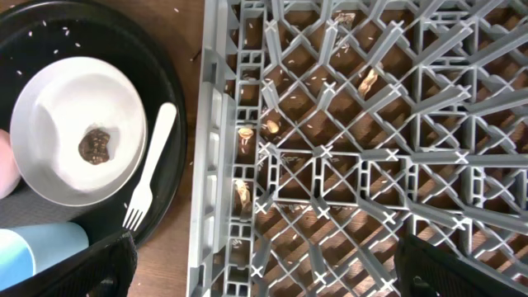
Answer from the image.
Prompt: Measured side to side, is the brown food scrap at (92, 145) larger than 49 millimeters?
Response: No.

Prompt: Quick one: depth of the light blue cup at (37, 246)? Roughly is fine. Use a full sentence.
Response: From where the picture was taken, the light blue cup at (37, 246) is about 27 centimeters away.

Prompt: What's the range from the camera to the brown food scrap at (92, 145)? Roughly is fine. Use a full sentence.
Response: The distance from the camera to the brown food scrap at (92, 145) is 33 centimeters.

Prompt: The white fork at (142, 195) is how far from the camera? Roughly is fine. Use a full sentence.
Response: In camera coordinates, the white fork at (142, 195) has a depth of 33 centimeters.

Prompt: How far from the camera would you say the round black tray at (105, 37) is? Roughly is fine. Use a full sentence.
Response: From the lens, the round black tray at (105, 37) is about 35 centimeters away.

